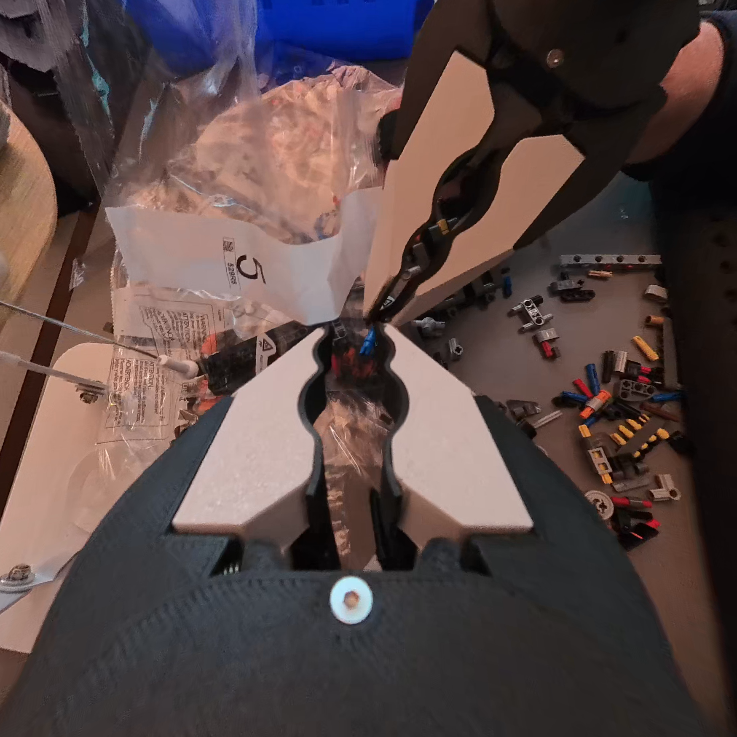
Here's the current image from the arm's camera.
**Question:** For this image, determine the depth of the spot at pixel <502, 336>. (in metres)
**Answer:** 0.270 m

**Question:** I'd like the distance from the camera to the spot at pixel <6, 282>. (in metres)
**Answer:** 0.125 m

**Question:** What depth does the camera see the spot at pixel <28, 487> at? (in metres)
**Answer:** 0.257 m

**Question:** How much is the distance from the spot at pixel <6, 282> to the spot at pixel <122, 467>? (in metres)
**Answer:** 0.161 m

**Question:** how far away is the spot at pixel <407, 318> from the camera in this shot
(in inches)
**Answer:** 6.1 in

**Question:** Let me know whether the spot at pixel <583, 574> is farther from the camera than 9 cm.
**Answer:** no

